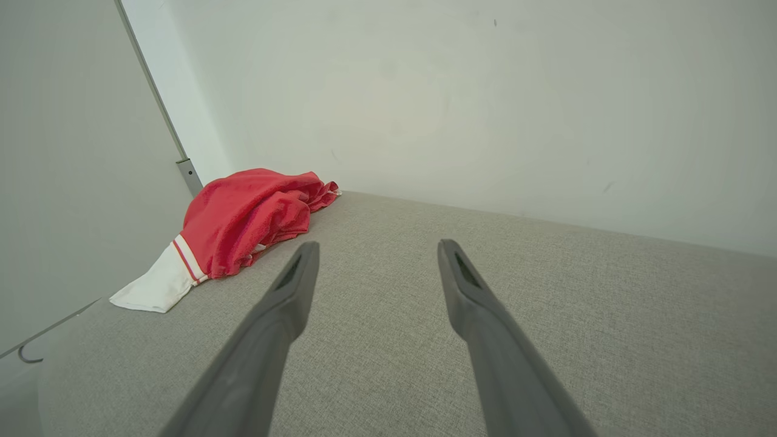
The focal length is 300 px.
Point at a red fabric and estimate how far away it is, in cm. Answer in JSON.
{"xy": [249, 210], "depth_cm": 39.5}
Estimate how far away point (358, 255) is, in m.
0.35
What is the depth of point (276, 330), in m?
0.08
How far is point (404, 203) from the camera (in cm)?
47.5
